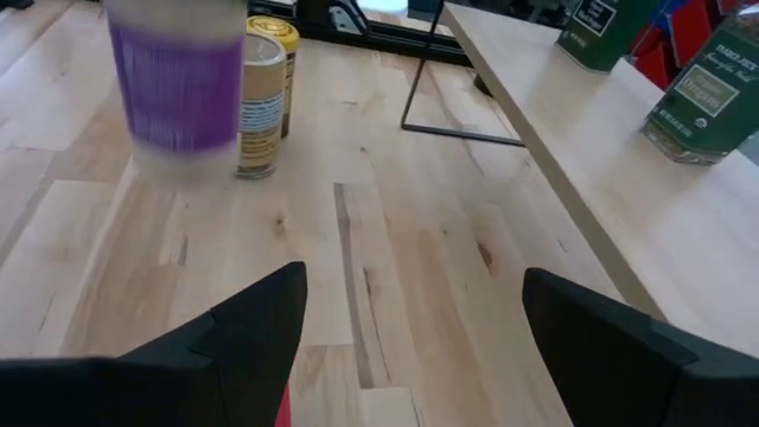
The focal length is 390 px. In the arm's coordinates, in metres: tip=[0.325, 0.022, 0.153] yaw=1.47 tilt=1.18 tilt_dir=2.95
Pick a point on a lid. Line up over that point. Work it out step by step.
Lid: at (267, 25)
Going straight down, the gripper lands: below the image
Error right in the image ≈ -0.102 m
Error up in the image ≈ 0.287 m
Image right, in the arm's axes = (cos(yaw), sin(yaw)) = (cos(1.47), sin(1.47)) = (0.101, 0.995)
Image up, in the arm's axes = (-sin(yaw), cos(yaw)) = (-0.995, 0.101)
Move = error right · image right + error up · image up = -0.102 · (0.101, 0.995) + 0.287 · (-0.995, 0.101) = (-0.296, -0.073) m
Goal = tip + move = (0.325, 0.022) + (-0.296, -0.073) = (0.029, -0.051) m
Distance to move = √((-0.296)² + (-0.073)²) = 0.305 m
Lined up before moving (within 0.02 m)? 0.305 ≥ 0.02, so no
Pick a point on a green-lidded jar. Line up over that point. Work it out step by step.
Green-lidded jar: at (607, 23)
Going straight down, the gripper lands: below the image
Error right in the image ≈ 0.179 m
Error up in the image ≈ 0.277 m
Image right, in the arm's axes = (cos(yaw), sin(yaw)) = (cos(1.47), sin(1.47)) = (0.101, 0.995)
Image up, in the arm's axes = (-sin(yaw), cos(yaw)) = (-0.995, 0.101)
Move = error right · image right + error up · image up = 0.179 · (0.101, 0.995) + 0.277 · (-0.995, 0.101) = (-0.258, 0.206) m
Goal = tip + move = (0.325, 0.022) + (-0.258, 0.206) = (0.067, 0.228) m
Distance to move = √((-0.258)² + 0.206²) = 0.330 m
Lined up before moving (within 0.02 m)? 0.330 ≥ 0.02, so no
